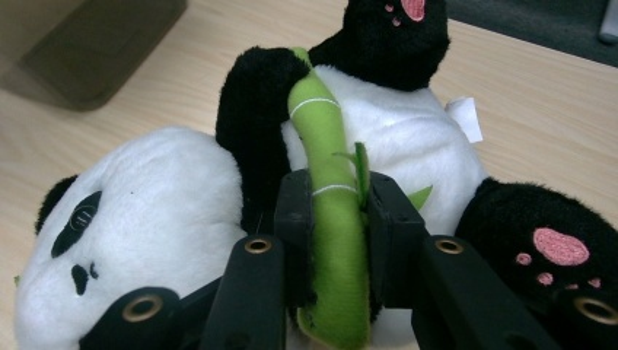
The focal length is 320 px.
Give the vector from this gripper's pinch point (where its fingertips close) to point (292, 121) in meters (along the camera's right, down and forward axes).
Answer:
(-0.015, -0.026, 0.003)

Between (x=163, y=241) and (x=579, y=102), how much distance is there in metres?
0.391

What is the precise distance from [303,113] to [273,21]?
0.304 meters

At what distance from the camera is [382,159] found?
0.348 ft

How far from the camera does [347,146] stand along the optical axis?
0.111 meters

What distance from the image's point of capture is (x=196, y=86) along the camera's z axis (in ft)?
1.040

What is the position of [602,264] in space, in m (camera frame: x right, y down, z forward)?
(0.089, 0.027, 0.095)

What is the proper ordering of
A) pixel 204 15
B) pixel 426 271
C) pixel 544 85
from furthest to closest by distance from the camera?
pixel 204 15
pixel 544 85
pixel 426 271

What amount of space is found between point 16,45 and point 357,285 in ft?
0.934

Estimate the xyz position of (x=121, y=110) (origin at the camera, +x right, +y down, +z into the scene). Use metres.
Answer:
(-0.179, -0.062, 0.303)

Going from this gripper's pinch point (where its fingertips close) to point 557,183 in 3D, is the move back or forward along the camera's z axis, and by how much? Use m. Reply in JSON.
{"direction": "forward", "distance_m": 0.154}

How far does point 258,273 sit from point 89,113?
32.3cm

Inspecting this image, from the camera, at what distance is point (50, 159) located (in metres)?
0.277

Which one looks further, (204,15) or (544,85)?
(204,15)

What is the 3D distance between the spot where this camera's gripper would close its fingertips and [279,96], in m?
0.040

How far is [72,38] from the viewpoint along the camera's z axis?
0.250 meters

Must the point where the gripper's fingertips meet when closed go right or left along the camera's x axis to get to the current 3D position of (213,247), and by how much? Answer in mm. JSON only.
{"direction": "left", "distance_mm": 35}

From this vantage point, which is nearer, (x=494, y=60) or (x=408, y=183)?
(x=408, y=183)

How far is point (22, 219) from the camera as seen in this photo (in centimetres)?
25.1

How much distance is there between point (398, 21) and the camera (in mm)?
110

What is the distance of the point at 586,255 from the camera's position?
0.317 ft

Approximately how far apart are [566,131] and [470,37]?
0.470 ft

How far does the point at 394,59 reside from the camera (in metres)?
0.113

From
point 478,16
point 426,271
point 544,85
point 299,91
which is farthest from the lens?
point 478,16

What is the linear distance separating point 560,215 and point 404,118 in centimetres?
6.0

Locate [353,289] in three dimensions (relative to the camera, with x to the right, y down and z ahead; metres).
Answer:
(0.012, 0.030, 0.084)

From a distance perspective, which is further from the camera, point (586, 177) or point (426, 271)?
point (586, 177)
